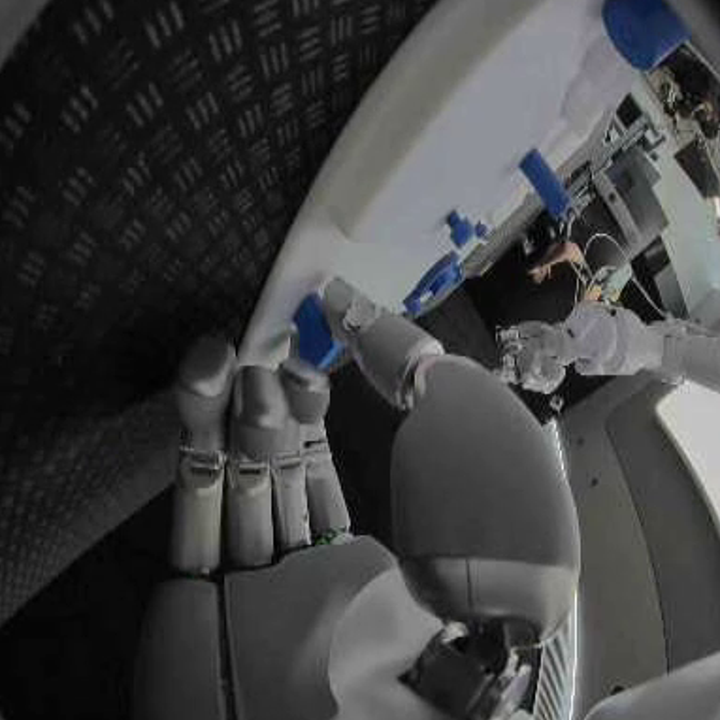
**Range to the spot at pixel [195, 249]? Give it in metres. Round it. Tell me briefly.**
It's roughly 0.06m from the lens.

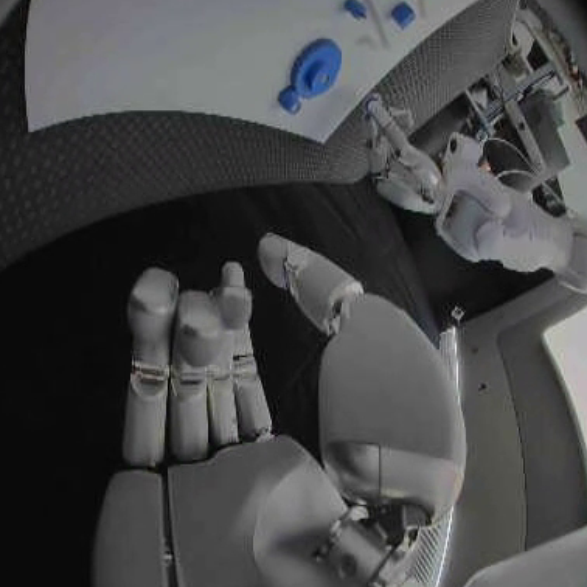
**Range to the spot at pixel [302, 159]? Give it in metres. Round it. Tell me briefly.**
It's roughly 0.37m from the lens.

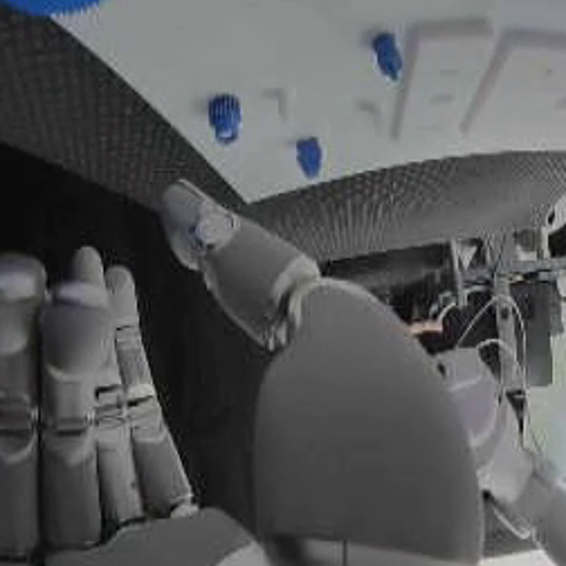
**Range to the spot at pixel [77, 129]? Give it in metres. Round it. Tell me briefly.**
It's roughly 0.17m from the lens.

